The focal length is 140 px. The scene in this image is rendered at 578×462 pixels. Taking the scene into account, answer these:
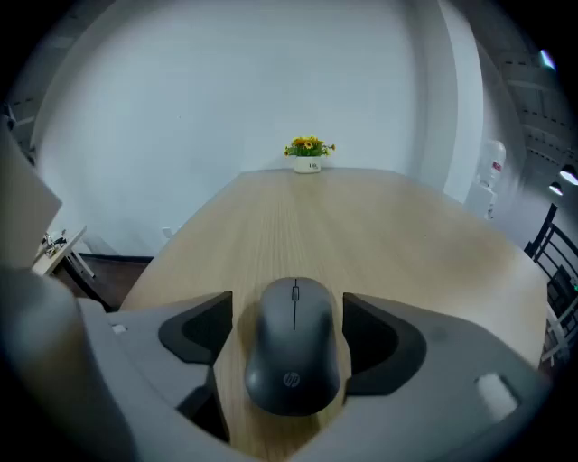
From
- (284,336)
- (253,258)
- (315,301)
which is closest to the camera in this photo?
(284,336)

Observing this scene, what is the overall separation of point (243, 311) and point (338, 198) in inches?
13.18

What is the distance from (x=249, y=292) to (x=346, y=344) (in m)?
0.107

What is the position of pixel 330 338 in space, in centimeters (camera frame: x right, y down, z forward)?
(2.9, 7.7, 7.8)

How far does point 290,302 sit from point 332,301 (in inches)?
2.38

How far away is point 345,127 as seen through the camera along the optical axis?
64.8cm

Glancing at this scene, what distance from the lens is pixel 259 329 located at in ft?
0.267

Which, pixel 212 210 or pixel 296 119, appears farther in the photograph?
pixel 296 119

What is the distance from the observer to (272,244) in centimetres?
20.2

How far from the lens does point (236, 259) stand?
17.9 cm

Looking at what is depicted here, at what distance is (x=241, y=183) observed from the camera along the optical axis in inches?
20.31

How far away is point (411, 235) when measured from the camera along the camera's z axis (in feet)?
0.661

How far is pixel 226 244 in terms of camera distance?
0.207m

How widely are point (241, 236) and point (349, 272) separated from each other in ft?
0.564

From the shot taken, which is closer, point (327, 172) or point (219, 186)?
point (327, 172)

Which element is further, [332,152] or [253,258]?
[332,152]

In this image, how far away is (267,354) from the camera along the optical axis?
6.6 centimetres

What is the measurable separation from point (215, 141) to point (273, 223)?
0.736 meters

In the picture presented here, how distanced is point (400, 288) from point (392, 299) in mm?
20

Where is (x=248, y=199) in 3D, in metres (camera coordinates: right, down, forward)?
(-0.111, -0.081, 0.361)

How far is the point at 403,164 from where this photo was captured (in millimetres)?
766

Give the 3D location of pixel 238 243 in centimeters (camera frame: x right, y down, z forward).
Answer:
(-8.0, 2.2, 20.9)

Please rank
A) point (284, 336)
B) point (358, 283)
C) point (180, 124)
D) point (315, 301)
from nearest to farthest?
point (284, 336)
point (315, 301)
point (358, 283)
point (180, 124)
